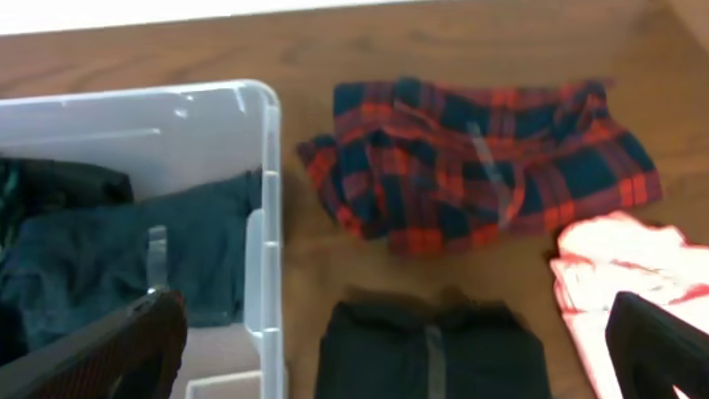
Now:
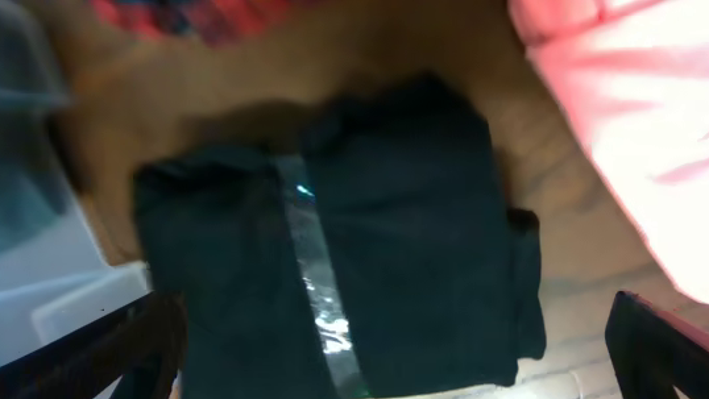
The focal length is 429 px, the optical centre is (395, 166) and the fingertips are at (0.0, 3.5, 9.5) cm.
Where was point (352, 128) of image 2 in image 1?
[471, 324]
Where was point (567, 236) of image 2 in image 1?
out of view
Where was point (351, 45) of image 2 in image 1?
[464, 279]
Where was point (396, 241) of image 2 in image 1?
[487, 395]
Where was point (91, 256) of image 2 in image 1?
[275, 345]
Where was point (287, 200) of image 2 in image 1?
[429, 351]
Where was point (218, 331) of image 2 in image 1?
out of view
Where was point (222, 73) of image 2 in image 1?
[384, 269]
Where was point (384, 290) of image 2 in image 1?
out of view
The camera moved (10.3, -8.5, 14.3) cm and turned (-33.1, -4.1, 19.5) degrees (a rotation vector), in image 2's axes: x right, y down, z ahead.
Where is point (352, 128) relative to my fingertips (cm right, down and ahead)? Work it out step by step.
In image 1: (471, 324)
Lens distortion: small
With the camera's turn undone = (471, 324) rotated by (33.1, 4.1, -19.5) degrees = (507, 33)
Disparity in x = 507 - 352 = 155 px
Pixels from centre = 507 - 395 = 112 px
Depth = (focal length * move right - pixels from centre * move ahead) / disparity = (429 * 10.3 - 112 * 14.3) / 155 = (4418.7 - 1601.6) / 155 = 2817.1 / 155 = 18.2 cm
Right of the camera = (x - centre x) * depth / focal length = (352 - 395) * 18.2 / 429 = -1.8 cm
Down from the camera = (y - centre y) * depth / focal length = (128 - 166) * 18.2 / 429 = -1.6 cm
Offset = (right, down, depth) - fingertips = (-1.8, -1.6, 18.2) - (0.0, 3.5, 9.5) = (-1.8, -5.1, 8.7) cm
If I closed now, would that point be between the fingertips? no
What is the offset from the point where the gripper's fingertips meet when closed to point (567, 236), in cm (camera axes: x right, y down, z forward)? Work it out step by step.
In image 1: out of view, so can't triangulate
Depth: about 20.7 cm
Right of the camera = (x - centre x) * depth / focal length = (567 - 395) * 20.7 / 429 = 8.3 cm
Down from the camera = (y - centre y) * depth / focal length = (236 - 166) * 20.7 / 429 = 3.4 cm
Offset = (right, down, depth) - fingertips = (8.3, 3.4, 20.7) - (0.0, 3.5, 9.5) = (8.3, -0.1, 11.2) cm
If I closed now, would that point be between the fingertips? no
